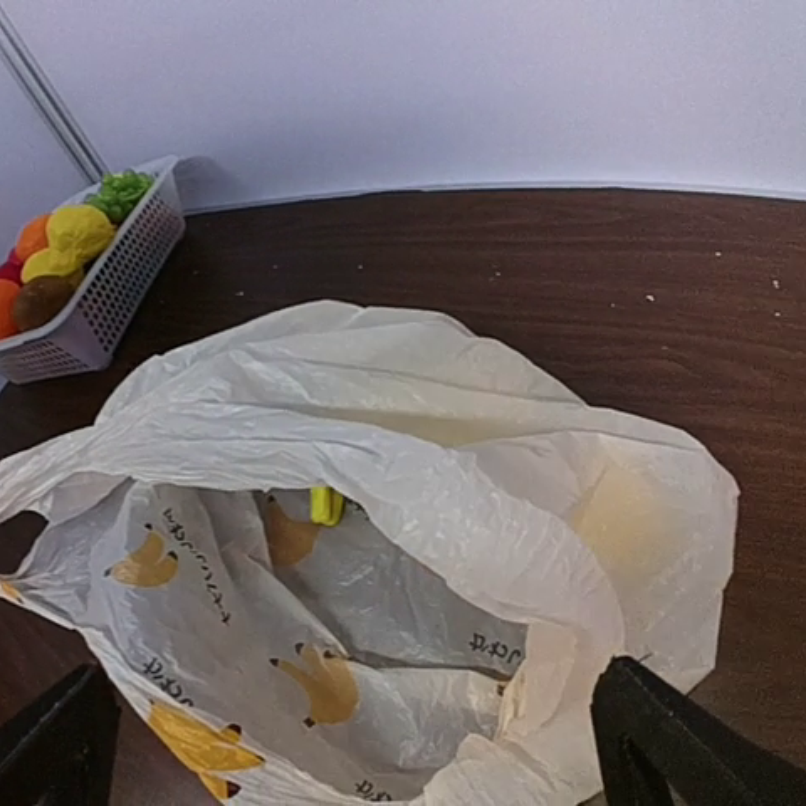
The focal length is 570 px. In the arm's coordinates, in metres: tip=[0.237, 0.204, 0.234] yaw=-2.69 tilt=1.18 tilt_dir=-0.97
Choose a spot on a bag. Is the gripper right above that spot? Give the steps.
Bag: pixel (408, 654)
Going straight down, the gripper lands at: (489, 764)
Offset right in the image ≈ -0.051 m
Offset up in the image ≈ 0.077 m
Image right, in the arm's axes = (cos(yaw), sin(yaw)) = (cos(-2.69), sin(-2.69)) = (-0.900, -0.436)
Image up, in the arm's axes = (-sin(yaw), cos(yaw)) = (0.436, -0.900)
Move = offset right × image right + offset up × image up = -0.051 × (-0.900, -0.436) + 0.077 × (0.436, -0.900) = (0.079, -0.047) m
Target = tip + move = (0.237, 0.204) + (0.079, -0.047) = (0.316, 0.157) m
Distance to move = √(0.079² + (-0.047)²) = 0.092 m
Lined up (within 0.02 m)? 0.092 ≥ 0.02, so no
